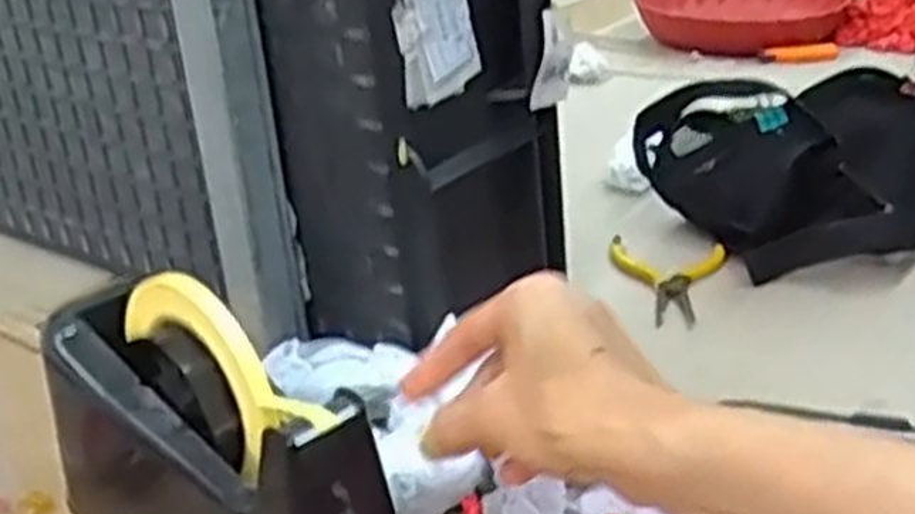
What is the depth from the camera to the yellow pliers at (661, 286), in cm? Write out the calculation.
Edge pixels: (608, 256), (728, 256)
True span parallel to the image plane ≈ 7.8 cm
Span in pixels = 728 − 608 = 120 px
Focal length ≈ 1110 px
Distance = focal length × true span / span in pixels = 1110 × 7.8 / 120 = 72.2 cm
